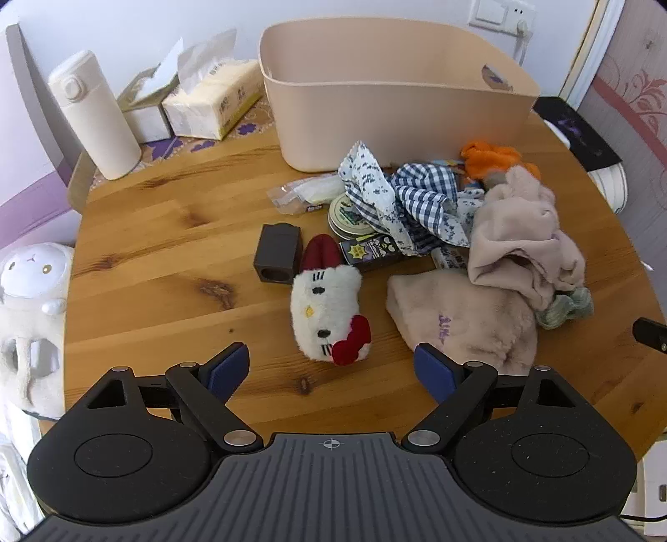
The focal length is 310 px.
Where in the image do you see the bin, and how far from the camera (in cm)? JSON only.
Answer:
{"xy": [395, 95], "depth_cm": 22.8}

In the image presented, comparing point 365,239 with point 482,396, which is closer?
point 482,396

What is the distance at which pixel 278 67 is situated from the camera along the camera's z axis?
0.339m

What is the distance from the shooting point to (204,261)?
27.7cm

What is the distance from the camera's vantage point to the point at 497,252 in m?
0.180

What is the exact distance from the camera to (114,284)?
26.4cm

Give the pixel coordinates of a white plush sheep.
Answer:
[31,300]

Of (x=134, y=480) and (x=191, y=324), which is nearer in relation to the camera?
(x=134, y=480)

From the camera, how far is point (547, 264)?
16.7cm

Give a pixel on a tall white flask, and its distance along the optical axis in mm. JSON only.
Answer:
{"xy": [94, 116], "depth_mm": 241}

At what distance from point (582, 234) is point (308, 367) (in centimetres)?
37.0

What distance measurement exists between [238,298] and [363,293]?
109mm

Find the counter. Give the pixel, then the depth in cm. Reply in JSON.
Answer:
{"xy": [166, 249], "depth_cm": 28.2}

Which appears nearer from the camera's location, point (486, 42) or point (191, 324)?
point (191, 324)

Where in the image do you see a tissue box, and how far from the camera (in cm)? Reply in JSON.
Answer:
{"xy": [143, 104], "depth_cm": 30.3}

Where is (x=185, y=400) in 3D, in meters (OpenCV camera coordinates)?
(-0.041, 0.033, 0.073)

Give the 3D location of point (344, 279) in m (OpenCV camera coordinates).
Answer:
(0.006, 0.001, 0.220)

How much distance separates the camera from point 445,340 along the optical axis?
206 mm

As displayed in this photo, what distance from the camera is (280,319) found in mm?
254

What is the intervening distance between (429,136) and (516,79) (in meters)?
0.171

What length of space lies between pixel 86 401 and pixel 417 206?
0.197 meters

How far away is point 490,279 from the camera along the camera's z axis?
0.198 metres
